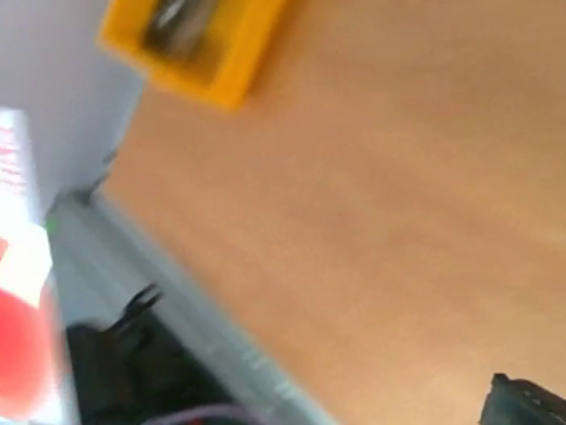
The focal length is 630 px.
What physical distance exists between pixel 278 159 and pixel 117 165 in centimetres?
23.9

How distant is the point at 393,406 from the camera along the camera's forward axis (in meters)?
0.467

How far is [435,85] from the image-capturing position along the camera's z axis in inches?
18.60

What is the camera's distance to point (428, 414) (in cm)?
45.1

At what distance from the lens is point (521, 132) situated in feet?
1.415

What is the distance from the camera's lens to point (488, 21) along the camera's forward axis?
0.454 m

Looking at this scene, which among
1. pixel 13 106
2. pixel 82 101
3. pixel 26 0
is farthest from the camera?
pixel 82 101

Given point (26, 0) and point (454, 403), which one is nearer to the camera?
point (454, 403)

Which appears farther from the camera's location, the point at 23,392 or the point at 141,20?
the point at 141,20

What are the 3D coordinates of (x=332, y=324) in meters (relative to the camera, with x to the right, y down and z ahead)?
(0.037, 0.087, 0.506)

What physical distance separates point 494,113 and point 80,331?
1.159ft

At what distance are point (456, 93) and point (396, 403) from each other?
0.729ft

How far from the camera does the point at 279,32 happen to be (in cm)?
57.2

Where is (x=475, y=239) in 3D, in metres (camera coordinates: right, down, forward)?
(0.126, 0.018, 0.443)

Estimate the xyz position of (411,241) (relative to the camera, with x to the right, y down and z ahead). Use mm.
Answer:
(90, 20, 473)

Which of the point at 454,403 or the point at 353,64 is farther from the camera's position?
the point at 353,64

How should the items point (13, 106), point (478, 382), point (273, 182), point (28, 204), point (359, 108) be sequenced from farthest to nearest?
point (13, 106) > point (273, 182) > point (359, 108) > point (478, 382) > point (28, 204)

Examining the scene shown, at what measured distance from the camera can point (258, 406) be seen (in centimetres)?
54.3

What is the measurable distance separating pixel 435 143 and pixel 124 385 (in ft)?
0.997

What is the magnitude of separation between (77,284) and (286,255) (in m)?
0.311

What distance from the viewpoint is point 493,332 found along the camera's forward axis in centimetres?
43.0

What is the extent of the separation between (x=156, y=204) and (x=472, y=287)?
0.341m

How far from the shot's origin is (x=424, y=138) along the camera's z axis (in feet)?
1.557
